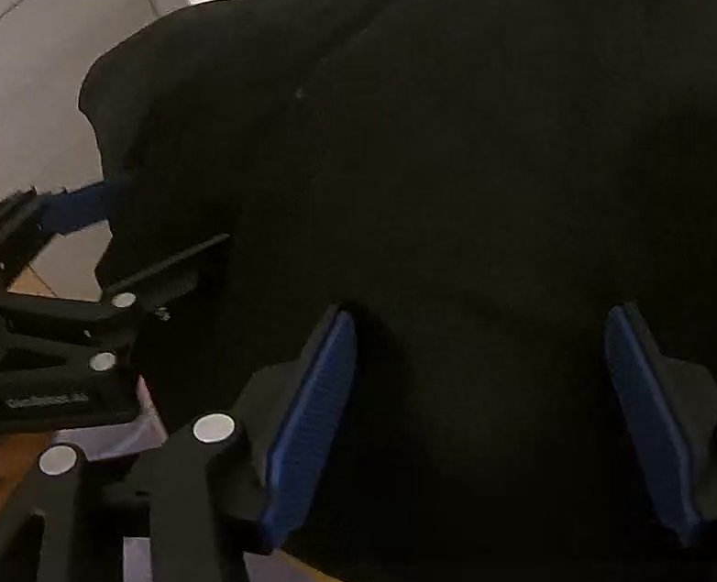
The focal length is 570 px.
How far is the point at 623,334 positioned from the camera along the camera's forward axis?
0.322ft

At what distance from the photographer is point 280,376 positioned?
10.1cm

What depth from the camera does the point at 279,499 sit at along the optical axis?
7.6 centimetres

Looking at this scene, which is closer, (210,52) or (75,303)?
(75,303)

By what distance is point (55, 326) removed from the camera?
155mm

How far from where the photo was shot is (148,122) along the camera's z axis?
25.9 centimetres

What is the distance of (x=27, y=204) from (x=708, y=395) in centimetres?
26.6

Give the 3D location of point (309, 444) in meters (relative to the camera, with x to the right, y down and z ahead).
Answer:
(-0.009, 0.026, 0.093)

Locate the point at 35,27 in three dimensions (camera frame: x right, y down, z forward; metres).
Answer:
(-0.748, -0.514, 1.004)

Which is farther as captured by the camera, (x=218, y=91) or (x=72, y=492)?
(x=218, y=91)

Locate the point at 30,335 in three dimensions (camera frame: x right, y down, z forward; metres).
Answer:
(-0.104, 0.019, 0.157)

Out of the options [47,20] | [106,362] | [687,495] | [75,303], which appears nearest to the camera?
[687,495]

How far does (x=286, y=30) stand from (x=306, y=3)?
3.3 cm

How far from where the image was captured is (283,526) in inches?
2.98

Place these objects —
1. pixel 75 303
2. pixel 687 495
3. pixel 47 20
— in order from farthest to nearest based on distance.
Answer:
pixel 47 20, pixel 75 303, pixel 687 495

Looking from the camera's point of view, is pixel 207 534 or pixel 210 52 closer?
pixel 207 534

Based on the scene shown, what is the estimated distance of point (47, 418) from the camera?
13.6 cm

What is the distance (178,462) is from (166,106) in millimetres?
219

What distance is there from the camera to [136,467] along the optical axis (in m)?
0.084

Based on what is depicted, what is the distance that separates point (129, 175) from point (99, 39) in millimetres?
1091

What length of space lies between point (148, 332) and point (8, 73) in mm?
1216

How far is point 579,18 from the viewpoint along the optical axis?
0.451 feet

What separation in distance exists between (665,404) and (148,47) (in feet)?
1.126
